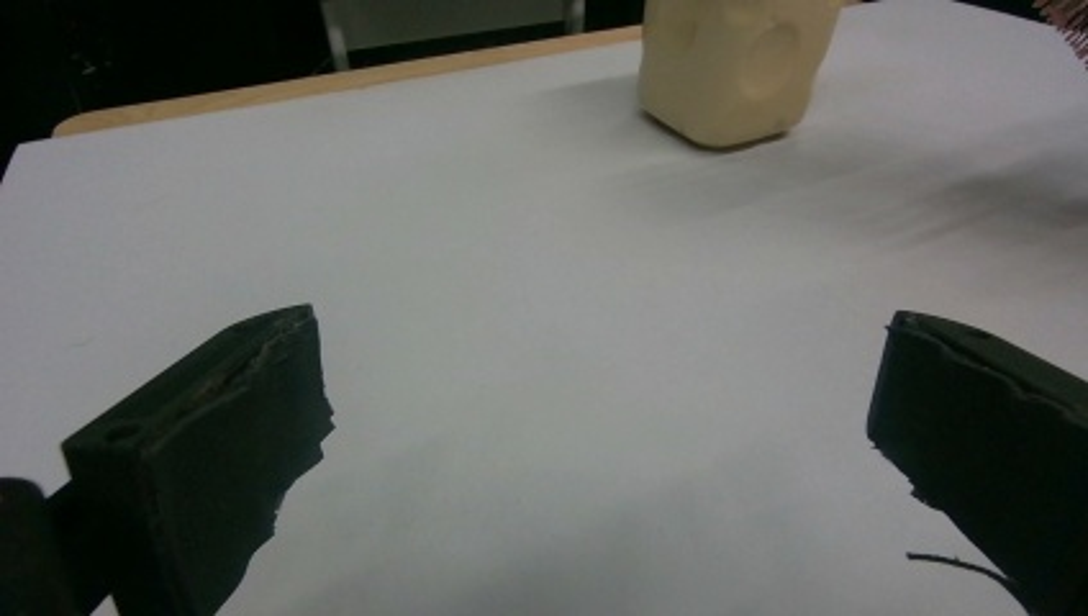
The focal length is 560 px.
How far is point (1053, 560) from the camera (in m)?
0.065
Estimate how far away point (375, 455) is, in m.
0.170
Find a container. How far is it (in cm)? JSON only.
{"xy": [737, 60], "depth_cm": 27.9}
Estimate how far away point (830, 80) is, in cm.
40.5
